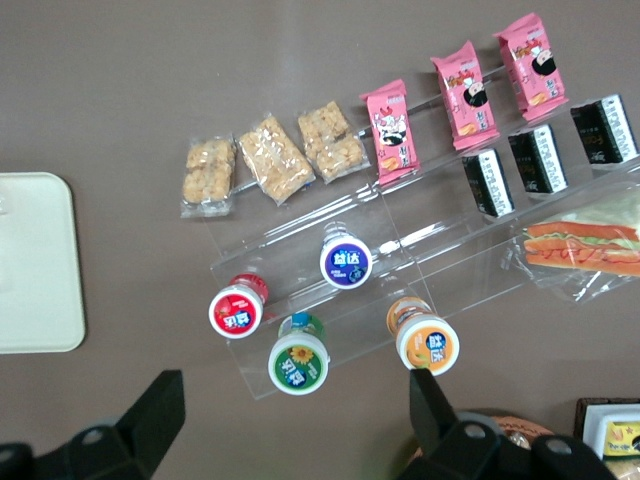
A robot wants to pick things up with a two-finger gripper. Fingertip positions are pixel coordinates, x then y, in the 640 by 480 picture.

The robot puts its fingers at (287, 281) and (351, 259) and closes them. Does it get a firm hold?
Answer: No

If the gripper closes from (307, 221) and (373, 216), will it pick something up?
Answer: No

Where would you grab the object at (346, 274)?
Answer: [[312, 270], [375, 245]]

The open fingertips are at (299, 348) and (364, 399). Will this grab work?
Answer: No

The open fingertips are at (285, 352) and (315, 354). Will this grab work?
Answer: No

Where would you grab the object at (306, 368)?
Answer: [[261, 349], [339, 357]]

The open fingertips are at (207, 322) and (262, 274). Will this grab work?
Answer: Yes

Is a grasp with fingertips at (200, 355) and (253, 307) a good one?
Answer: No

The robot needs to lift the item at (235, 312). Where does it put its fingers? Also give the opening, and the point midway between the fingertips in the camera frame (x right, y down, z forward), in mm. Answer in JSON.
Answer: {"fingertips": [[207, 323], [262, 274]], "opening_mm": 85, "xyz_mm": [-100, 66, 432]}

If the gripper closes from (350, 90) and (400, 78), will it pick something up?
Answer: No

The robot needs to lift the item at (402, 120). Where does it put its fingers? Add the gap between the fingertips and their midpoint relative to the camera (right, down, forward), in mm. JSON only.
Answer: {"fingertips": [[362, 141], [412, 129]], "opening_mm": 68, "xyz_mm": [84, -141, 515]}

